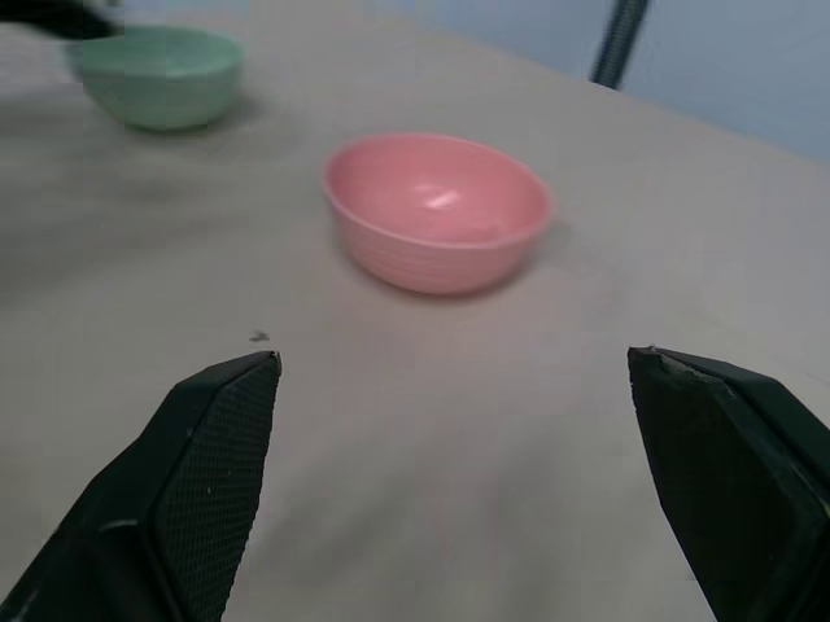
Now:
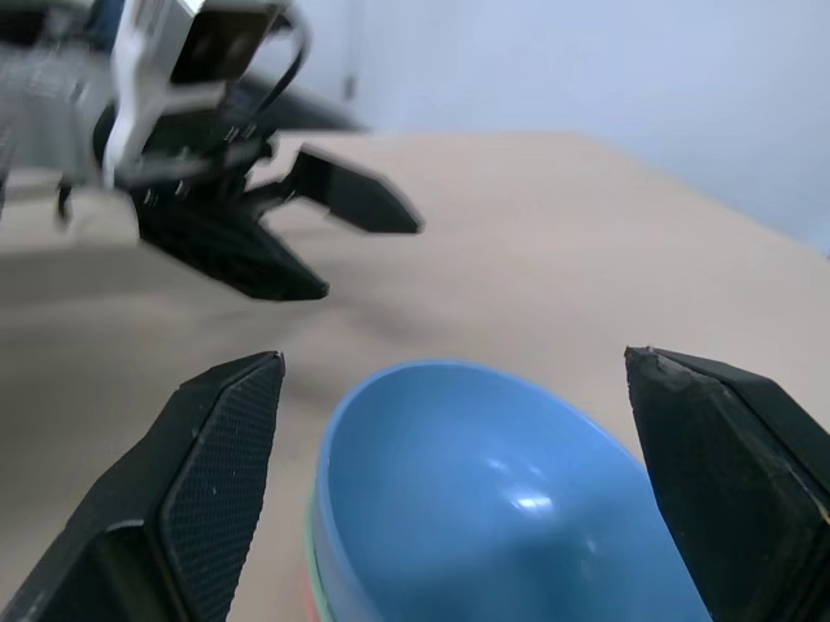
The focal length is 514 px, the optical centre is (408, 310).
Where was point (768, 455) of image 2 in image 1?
on the gripper
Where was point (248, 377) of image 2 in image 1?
on the gripper
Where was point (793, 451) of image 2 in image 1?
on the gripper
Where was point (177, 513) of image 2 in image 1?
on the gripper
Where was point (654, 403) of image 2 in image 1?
on the gripper
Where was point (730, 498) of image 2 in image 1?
on the gripper
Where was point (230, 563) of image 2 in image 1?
on the gripper
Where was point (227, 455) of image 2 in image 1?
on the gripper
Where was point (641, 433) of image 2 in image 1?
on the gripper
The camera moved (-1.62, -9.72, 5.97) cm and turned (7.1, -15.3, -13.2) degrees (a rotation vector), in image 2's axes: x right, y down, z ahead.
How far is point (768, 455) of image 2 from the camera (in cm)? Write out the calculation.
Match in image 1: it moves with the camera, so can't triangulate
Depth ≈ 6.3 cm
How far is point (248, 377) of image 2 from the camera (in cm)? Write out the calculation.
Match in image 1: it moves with the camera, so can't triangulate
Depth ≈ 8.4 cm
